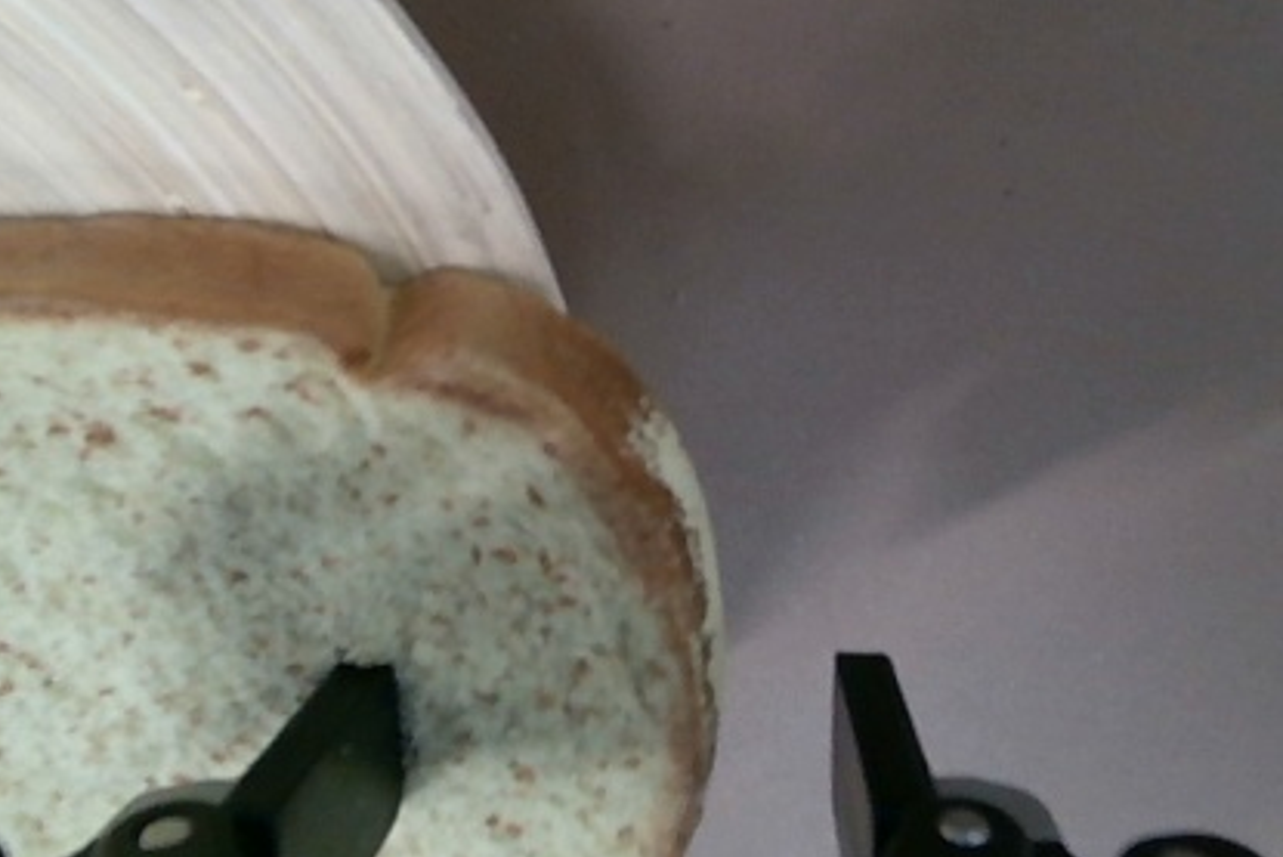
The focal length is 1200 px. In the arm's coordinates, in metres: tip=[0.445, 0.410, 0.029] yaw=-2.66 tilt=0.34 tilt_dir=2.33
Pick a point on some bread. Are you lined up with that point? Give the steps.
Bread: at (63, 493)
Spot straight below the gripper: (621, 710)
Gap right in the image: about -0.060 m
Gap up in the image: about 0.048 m
Image right, in the arm's axes = (cos(yaw), sin(yaw)) = (cos(-2.66), sin(-2.66)) = (-0.886, -0.463)
Image up, in the arm's axes = (-sin(yaw), cos(yaw)) = (0.463, -0.886)
Move = gap right * image right + gap up * image up = -0.060 * (-0.886, -0.463) + 0.048 * (0.463, -0.886) = (0.075, -0.015) m
New position = tip + move = (0.445, 0.410) + (0.075, -0.015) = (0.520, 0.395) m
Distance to move = sqrt(0.075^2 + (-0.015)^2) = 0.076 m
Lined up (within 0.02 m)? 0.076 >= 0.02, so no
